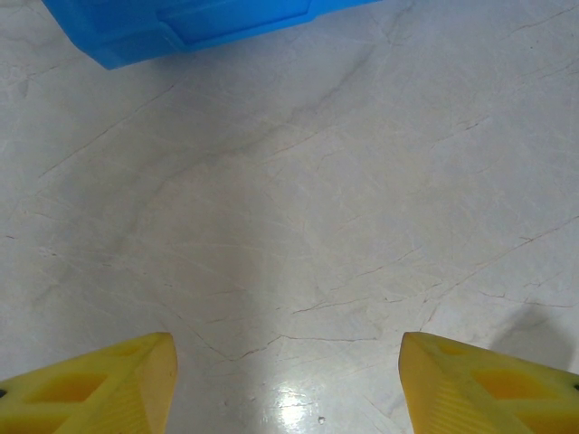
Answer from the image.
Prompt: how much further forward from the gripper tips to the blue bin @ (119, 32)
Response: 4.2 inches.

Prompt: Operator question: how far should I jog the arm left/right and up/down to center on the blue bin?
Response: 2.9 inches to the left, 3.1 inches up.

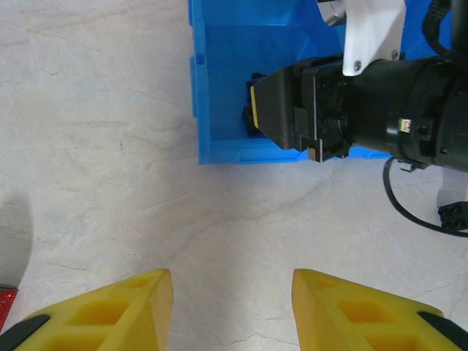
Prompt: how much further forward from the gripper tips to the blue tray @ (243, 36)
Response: 15.2 inches.

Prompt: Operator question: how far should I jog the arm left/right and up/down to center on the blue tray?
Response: 0.8 inches to the right, 2.9 inches up.

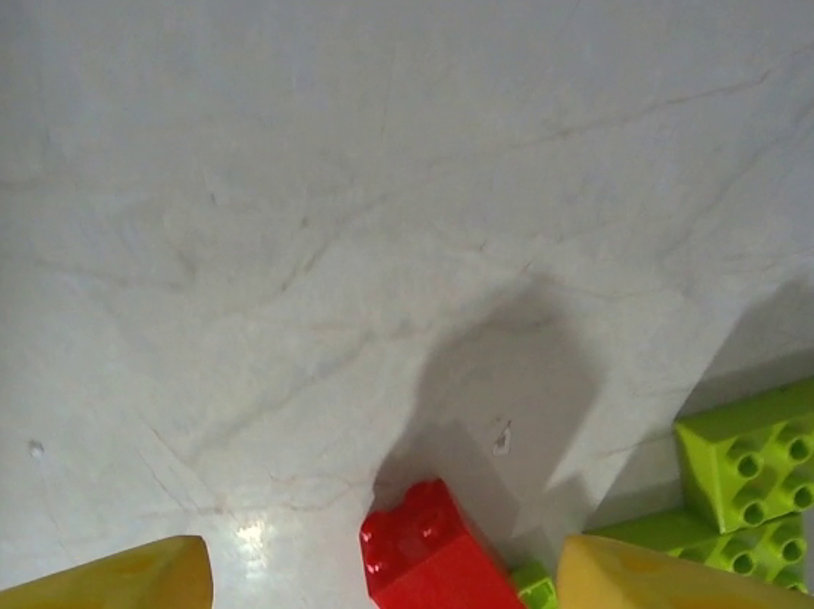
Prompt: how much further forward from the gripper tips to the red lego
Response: 1.6 inches.

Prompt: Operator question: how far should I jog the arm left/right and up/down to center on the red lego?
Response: 0.6 inches to the right, 2.0 inches down.

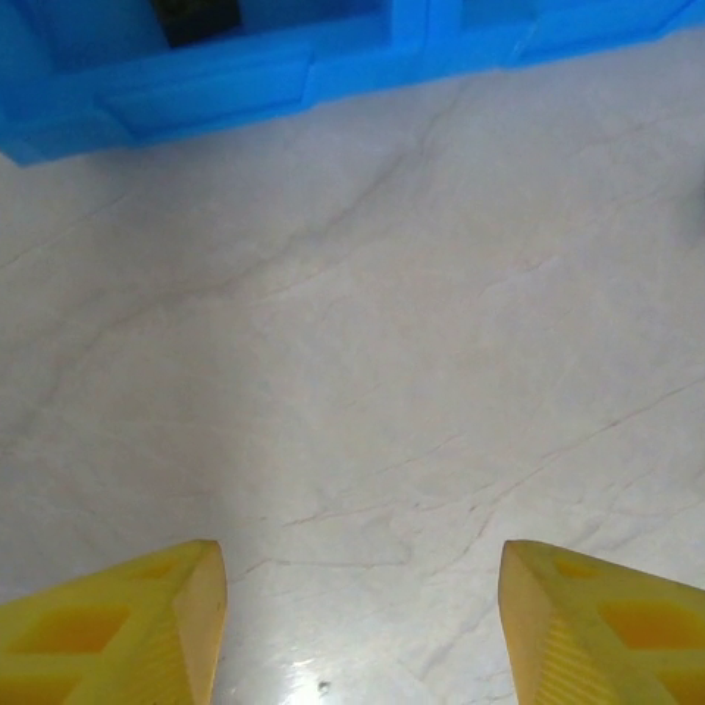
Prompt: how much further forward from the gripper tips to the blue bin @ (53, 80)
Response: 5.4 inches.

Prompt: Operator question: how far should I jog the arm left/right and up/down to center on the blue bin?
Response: 3.9 inches to the left, 2.8 inches up.

